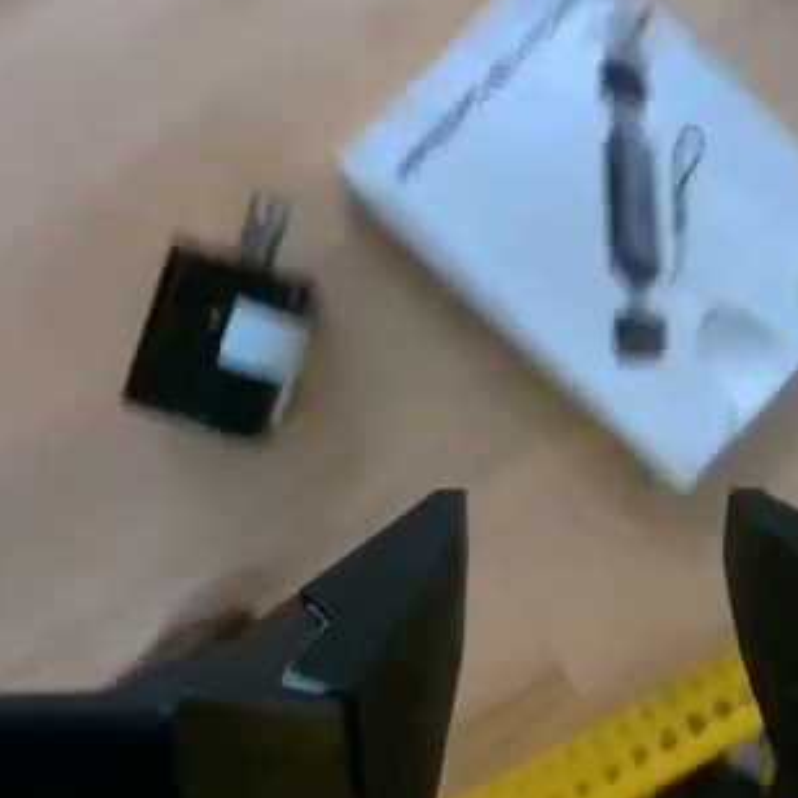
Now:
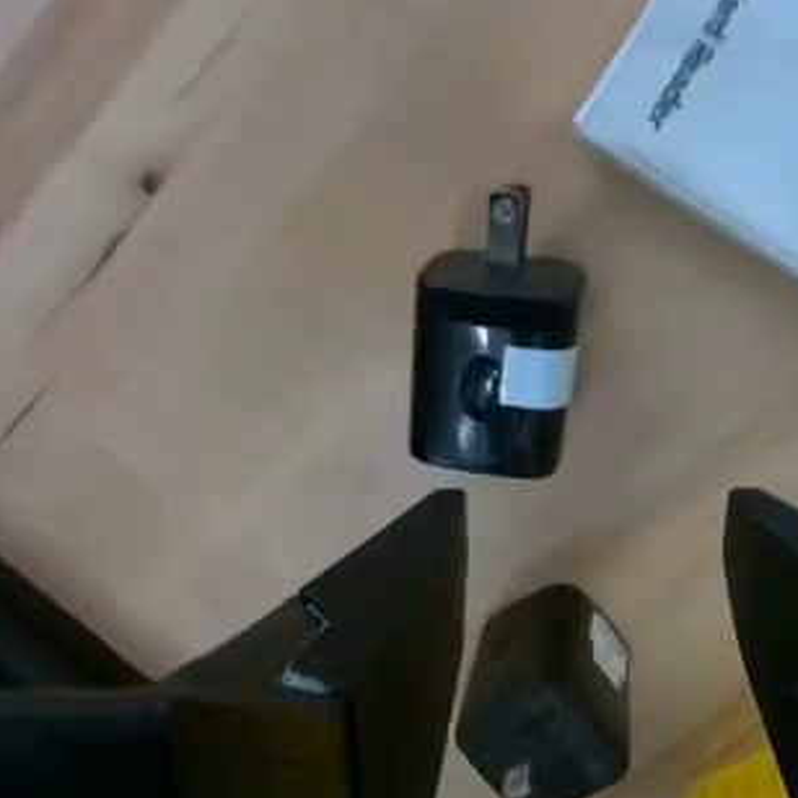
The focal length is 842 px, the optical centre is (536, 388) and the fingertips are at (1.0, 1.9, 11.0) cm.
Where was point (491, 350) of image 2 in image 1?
[225, 310]
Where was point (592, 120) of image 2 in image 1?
[351, 162]
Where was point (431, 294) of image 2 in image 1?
[184, 253]
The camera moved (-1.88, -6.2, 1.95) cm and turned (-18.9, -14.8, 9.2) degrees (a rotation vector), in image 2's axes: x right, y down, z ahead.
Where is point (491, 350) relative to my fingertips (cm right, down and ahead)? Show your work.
Same point in image 1: (225, 310)
Lens distortion: small
With the camera's turn undone = (225, 310) rotated by (18.9, 14.8, -9.2) degrees = (411, 61)
Disparity in y = 61 - 350 = -289 px
Pixels from centre = 61 - 388 = -327 px
Depth = (focal length * move down - pixels from centre * move ahead) / disparity = (842 * (-6.2) - (-327) * 1.95) / (-289) = (-5220.4 - (-637.65)) / (-289) = -4582.75 / (-289) = 15.9 cm
Right of the camera = (x - centre x) * depth / focal length = (491 - 536) * 15.9 / 842 = -0.8 cm
Down from the camera = (y - centre y) * depth / focal length = (350 - 388) * 15.9 / 842 = -0.7 cm
From the fingertips = (right, down, depth) - fingertips = (-0.8, -0.7, 15.9) - (1.0, 1.9, 11.0) = (-1.8, -2.6, 4.9) cm
Would the fingertips close on that exact spot? no
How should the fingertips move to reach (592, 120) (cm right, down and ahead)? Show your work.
Same point in image 1: (351, 162)
Lens distortion: small
With the camera's turn undone = (351, 162) rotated by (18.9, 14.8, -9.2) degrees = (499, -144)
Disparity in y = -144 - 120 = -264 px
Pixels from centre = -144 - 388 = -532 px
Depth = (focal length * move down - pixels from centre * move ahead) / disparity = (842 * (-6.2) - (-532) * 1.95) / (-264) = (-5220.4 - (-1037.4)) / (-264) = -4183 / (-264) = 15.8 cm
Right of the camera = (x - centre x) * depth / focal length = (592 - 536) * 15.8 / 842 = 1.1 cm
Down from the camera = (y - centre y) * depth / focal length = (120 - 388) * 15.8 / 842 = -5.0 cm
From the fingertips = (right, down, depth) - fingertips = (1.1, -5.0, 15.8) - (1.0, 1.9, 11.0) = (0.1, -6.9, 4.8) cm
Would the fingertips close on that exact spot? no
